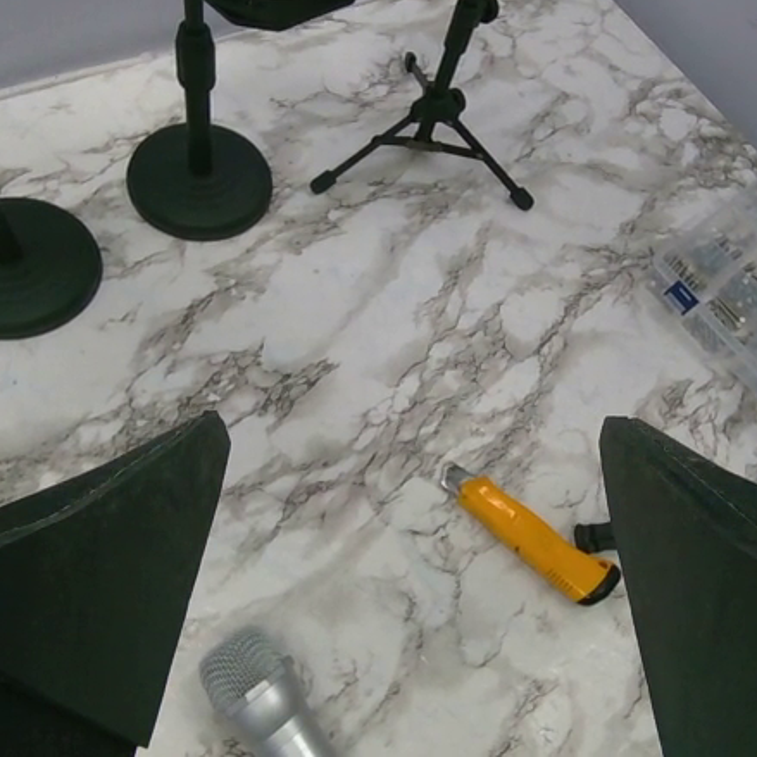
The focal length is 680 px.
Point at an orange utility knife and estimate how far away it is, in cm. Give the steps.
Location: (585, 576)
Edge pixels: (443, 479), (610, 593)
Size in the image = sqrt((610 - 443)**2 + (593 - 479)**2) = 202 px
Physical size ~ 13.8 cm
Depth = focal length * physical size / size in the image = 680 * 13.8 / 202 = 46.5 cm
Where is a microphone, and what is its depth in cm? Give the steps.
Location: (252, 683)
Edge pixels: (232, 719), (300, 687)
Size in the image = sqrt((300 - 232)**2 + (719 - 687)**2) = 75 px
Physical size ~ 3.8 cm
Depth = focal length * physical size / size in the image = 680 * 3.8 / 75 = 34.5 cm
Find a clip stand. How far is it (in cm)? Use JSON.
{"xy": [444, 102], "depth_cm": 56.1}
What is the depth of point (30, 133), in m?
0.523
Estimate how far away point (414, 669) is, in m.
0.429
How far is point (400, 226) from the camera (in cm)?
57.8
